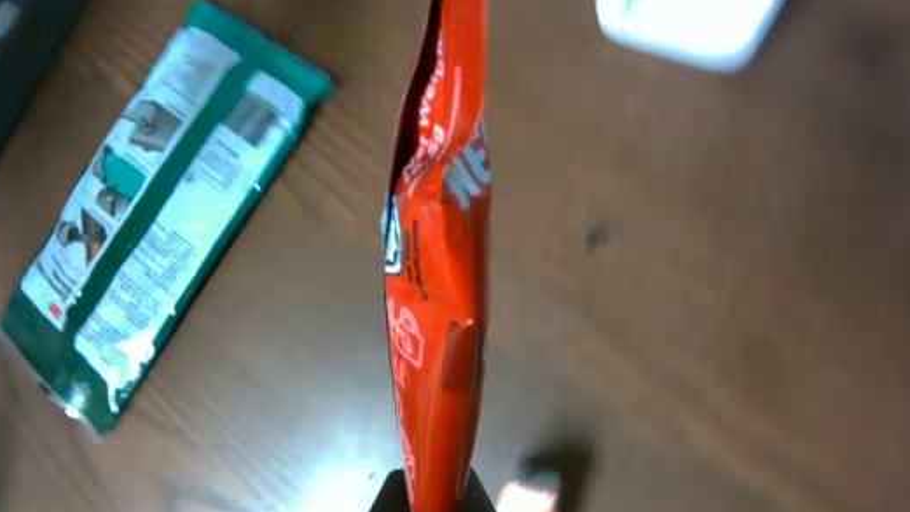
Give me the depth of the pale green packet at column 208, row 128. [cm] Leave out the unit.
39.2
How long do you think the pale green packet at column 208, row 128 is? [cm] Leave out the unit.
30.4
how far is it the red packet at column 437, row 208 to the pale green packet at column 208, row 128
[cm] Leave out the unit.
37.8
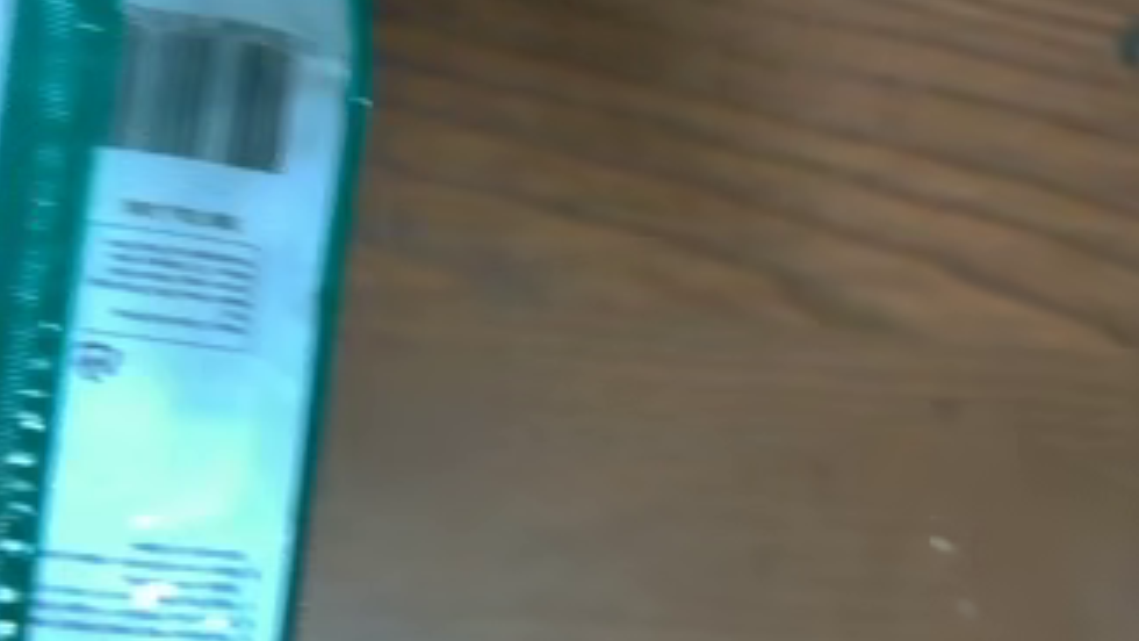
Give me the depth of the barcode at column 210, row 74. [cm] Leave out the unit.
23.5
how far is it the pale green packet at column 15, row 109 to the barcode at column 210, row 74
[cm] Leave out the unit.
3.9
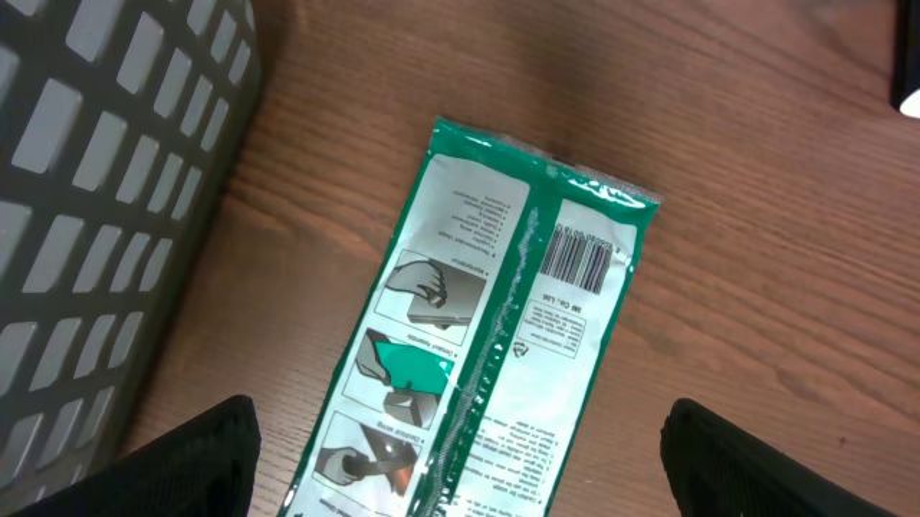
Give me the depth of the pale green packet at column 465, row 375. [cm] Leave out the unit.
25.1
how far is it the barcode at column 577, row 260 to the pale green packet at column 465, row 375
[cm] Leave out the unit.
8.9
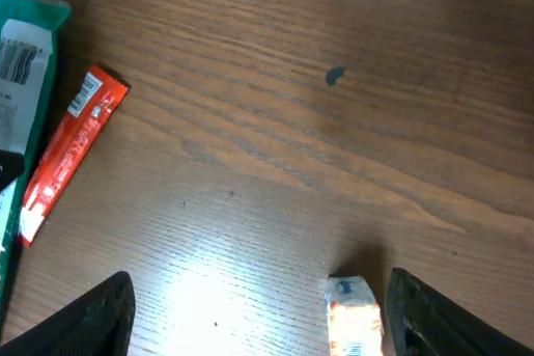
Give me the depth of the red packet at column 90, row 109. [cm] Leave out the unit.
25.5
how far is it the barcode at column 15, row 53 to the red packet at column 90, row 109
[cm] Leave out the unit.
7.2
